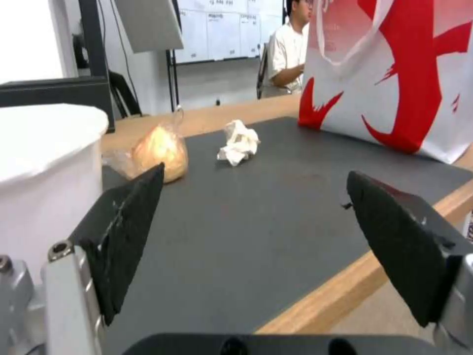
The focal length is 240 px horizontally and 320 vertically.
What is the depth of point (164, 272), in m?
0.20
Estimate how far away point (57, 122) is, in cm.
25.4
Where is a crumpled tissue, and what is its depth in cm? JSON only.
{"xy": [239, 142], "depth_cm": 39.3}
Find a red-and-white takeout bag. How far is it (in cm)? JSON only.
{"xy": [394, 74], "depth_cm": 36.2}
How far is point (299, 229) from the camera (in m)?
0.25
